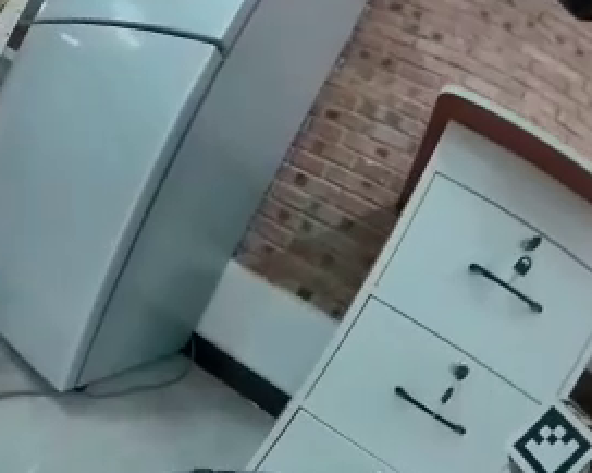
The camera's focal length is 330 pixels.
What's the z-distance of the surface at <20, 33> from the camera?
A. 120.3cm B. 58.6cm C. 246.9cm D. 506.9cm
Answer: B.
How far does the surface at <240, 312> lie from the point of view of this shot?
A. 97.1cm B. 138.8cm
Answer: A.
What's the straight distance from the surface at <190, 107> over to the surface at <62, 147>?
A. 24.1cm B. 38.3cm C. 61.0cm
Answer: A.
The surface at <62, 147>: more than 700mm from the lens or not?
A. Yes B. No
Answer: B.
